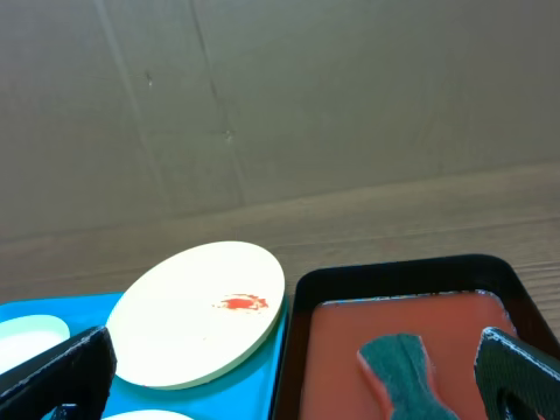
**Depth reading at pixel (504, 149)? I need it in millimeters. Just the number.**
577

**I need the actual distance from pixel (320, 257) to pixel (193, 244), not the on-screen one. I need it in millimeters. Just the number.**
209

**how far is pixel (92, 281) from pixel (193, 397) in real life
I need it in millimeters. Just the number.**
298

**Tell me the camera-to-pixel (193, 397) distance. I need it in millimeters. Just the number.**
314

